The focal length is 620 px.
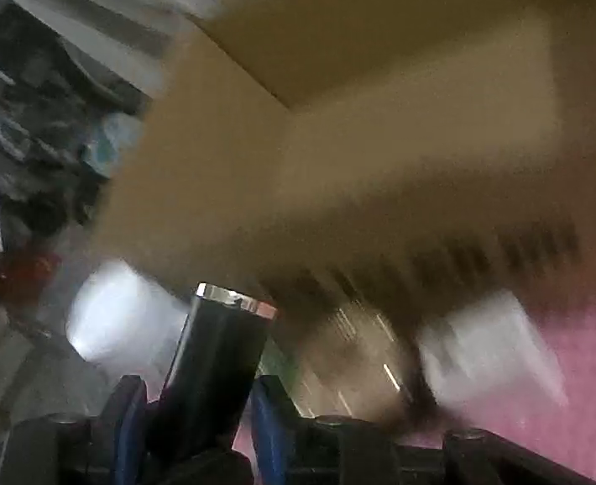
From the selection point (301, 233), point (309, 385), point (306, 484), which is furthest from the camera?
point (309, 385)

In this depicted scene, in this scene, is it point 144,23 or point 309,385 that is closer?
point 309,385

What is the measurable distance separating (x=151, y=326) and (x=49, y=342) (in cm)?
137.5

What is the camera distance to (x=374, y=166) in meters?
0.398

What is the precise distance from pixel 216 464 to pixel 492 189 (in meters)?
0.129

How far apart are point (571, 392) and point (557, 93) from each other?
0.564 ft

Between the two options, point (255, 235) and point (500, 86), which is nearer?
point (255, 235)

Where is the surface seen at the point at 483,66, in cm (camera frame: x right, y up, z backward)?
(12.1, 11.1, -38.0)

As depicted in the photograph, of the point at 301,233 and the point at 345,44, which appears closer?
the point at 301,233

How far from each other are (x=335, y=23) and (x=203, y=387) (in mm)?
340

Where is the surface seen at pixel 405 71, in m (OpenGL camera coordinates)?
(0.078, 0.120, -0.430)

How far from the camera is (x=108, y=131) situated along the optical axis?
5.482 ft

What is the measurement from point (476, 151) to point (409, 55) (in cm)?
11.1

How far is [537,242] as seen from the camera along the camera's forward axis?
0.741 ft

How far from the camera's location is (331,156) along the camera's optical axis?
0.434 m

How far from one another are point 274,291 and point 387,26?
0.687 ft

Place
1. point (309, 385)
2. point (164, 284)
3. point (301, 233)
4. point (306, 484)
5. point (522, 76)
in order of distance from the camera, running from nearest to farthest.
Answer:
point (306, 484) → point (301, 233) → point (309, 385) → point (164, 284) → point (522, 76)

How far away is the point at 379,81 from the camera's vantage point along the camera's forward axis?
0.444 m

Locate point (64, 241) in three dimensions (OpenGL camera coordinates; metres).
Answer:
(-0.743, 0.003, -1.906)

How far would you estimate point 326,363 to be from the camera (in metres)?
0.279

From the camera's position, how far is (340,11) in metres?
0.403

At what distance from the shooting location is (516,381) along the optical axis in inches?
8.88

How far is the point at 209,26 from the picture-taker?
44.1cm
